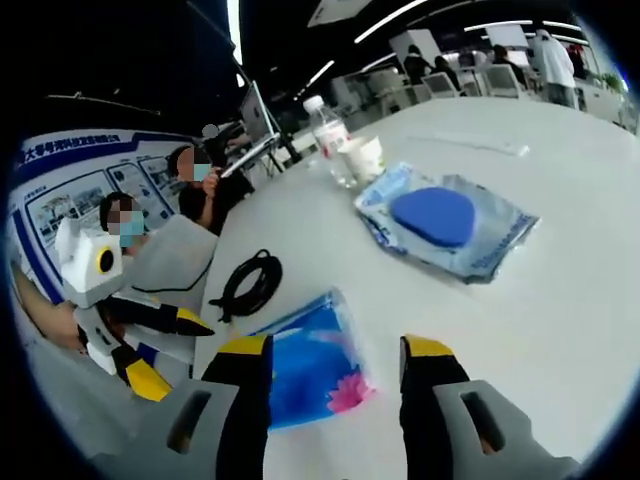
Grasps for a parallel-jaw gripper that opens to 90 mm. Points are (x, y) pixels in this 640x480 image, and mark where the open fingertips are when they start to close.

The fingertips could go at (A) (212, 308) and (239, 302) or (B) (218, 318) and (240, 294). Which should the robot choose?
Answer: B

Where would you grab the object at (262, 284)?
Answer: [[215, 335], [245, 290]]

